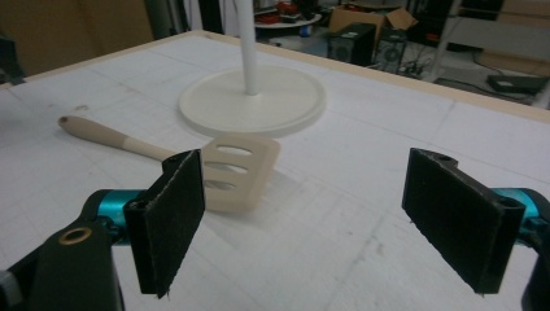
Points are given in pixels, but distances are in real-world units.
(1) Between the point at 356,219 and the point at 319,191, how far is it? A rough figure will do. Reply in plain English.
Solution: About 4 centimeters apart.
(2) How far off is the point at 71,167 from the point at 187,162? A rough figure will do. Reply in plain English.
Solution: About 28 centimeters apart.
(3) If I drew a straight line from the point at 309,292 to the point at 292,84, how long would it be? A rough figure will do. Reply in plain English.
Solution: 31 centimeters
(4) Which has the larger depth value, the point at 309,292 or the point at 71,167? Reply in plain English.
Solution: The point at 71,167 is the farther one.
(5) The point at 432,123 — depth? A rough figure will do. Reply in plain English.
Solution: About 35 centimeters from the camera.
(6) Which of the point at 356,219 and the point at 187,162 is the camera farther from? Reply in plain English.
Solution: It's the point at 356,219.
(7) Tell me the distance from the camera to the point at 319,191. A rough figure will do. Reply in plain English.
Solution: About 26 centimeters.
